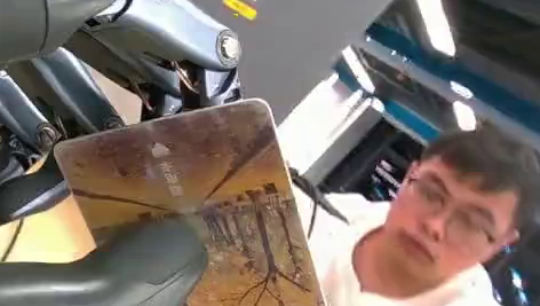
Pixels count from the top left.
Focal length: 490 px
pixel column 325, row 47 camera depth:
20.9 in
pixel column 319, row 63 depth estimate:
20.7 in
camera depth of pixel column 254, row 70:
22.5 in
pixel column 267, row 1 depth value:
24.3 in
